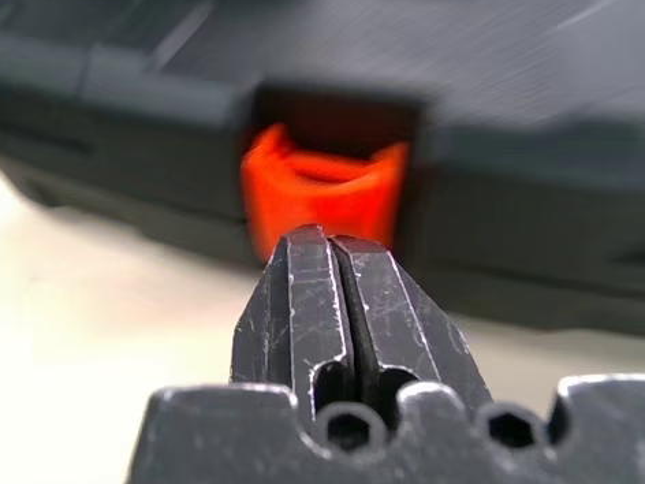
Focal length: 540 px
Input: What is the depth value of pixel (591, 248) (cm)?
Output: 10.8 cm
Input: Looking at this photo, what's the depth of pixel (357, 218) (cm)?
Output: 10.2 cm
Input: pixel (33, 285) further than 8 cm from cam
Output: yes
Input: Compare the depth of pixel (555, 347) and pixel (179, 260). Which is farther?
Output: pixel (179, 260)
